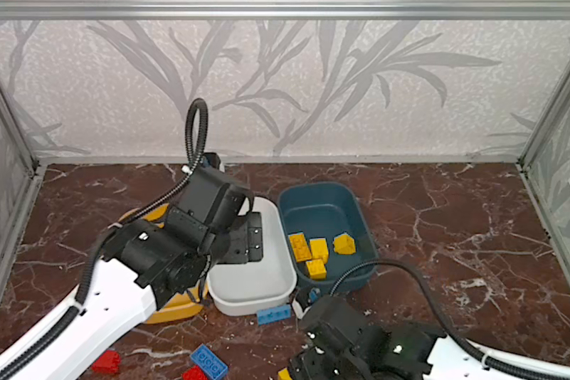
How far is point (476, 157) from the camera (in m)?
1.271
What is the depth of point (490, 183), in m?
1.190
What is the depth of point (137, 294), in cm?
49.0
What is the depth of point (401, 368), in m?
0.562
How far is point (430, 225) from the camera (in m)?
1.114
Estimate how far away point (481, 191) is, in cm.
118.0
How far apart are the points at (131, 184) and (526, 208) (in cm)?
87.9
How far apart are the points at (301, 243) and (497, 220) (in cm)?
43.6
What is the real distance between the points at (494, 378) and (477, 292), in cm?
54.8
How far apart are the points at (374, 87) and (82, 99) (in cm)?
63.5
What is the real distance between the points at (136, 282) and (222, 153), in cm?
78.9
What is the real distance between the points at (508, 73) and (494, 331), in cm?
53.6
